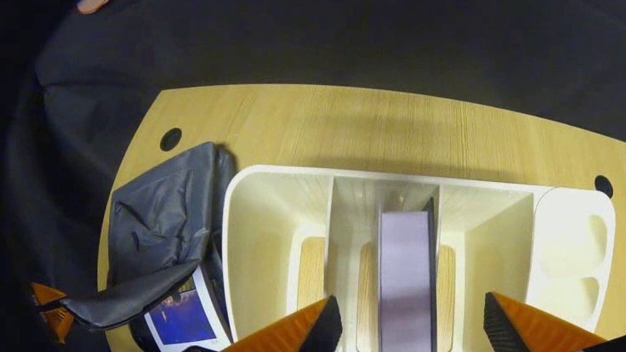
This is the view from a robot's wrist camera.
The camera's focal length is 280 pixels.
**Question:** Which one is closer up, point x=299, y=195 or point x=302, y=30?
**Answer:** point x=299, y=195

**Question:** Estimate the camera's range to point x=190, y=122. I need it in cm.
**Answer:** about 51.5 cm

**Question:** Give the depth of the shelf located at x=272, y=221 relative to the camera. I need it in cm.
**Answer:** about 29.8 cm

**Question:** Find the distance between point x=290, y=321 and the shelf located at x=272, y=221. I need it in cm.
**Answer:** about 18.6 cm

**Question:** Please tell me the depth of point x=552, y=139 as seen from the camera. I need it in cm.
**Answer:** about 34.9 cm

**Question:** depth of point x=497, y=158
I need it in cm.
**Answer:** about 36.1 cm

**Question:** Need depth of point x=290, y=321 from the camera. I need it in cm.
**Answer:** about 11.6 cm

